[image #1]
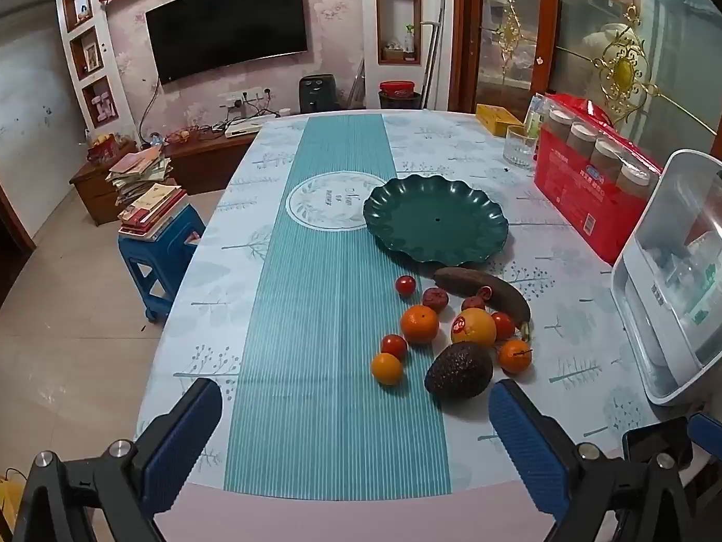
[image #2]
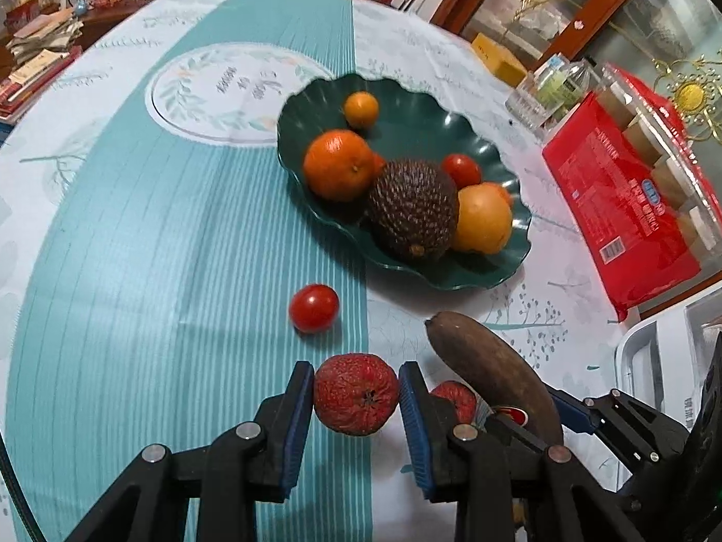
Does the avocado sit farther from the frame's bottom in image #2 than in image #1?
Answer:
yes
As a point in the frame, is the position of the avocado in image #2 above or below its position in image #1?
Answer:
above
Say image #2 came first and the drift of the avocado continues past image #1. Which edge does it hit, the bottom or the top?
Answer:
the bottom
